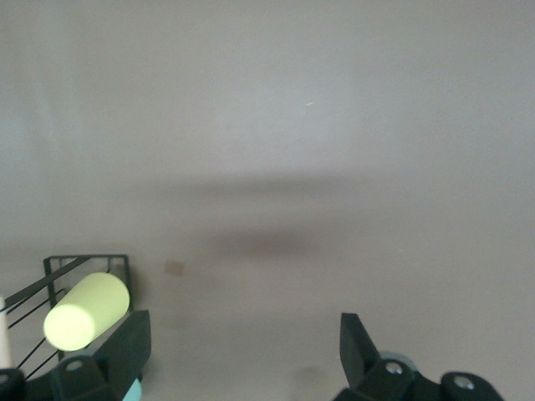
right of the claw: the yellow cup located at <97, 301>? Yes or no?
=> No
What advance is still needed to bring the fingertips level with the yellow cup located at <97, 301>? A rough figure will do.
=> 22 cm
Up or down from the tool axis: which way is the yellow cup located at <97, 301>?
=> Down
